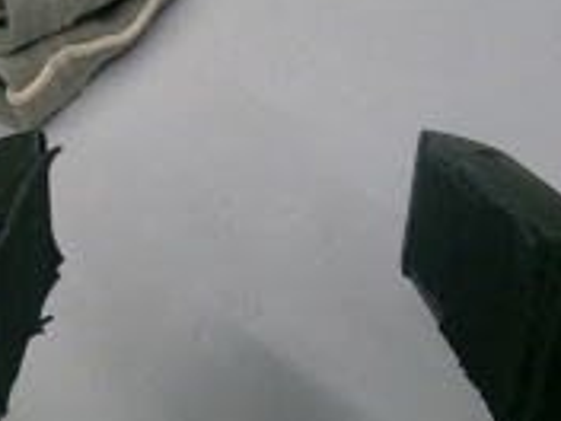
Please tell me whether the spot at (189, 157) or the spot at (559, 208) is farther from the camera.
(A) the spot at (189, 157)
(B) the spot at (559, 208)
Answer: (A) the spot at (189, 157)
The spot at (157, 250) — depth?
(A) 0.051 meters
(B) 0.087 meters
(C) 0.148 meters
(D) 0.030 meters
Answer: (C) 0.148 meters
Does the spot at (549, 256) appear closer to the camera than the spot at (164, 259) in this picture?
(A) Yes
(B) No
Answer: (A) Yes
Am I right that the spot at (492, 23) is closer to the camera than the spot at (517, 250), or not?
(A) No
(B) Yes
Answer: (A) No
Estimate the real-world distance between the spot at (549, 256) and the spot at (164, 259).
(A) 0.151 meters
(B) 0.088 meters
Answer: (B) 0.088 meters
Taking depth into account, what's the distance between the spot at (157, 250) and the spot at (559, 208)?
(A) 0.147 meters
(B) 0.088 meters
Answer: (B) 0.088 meters
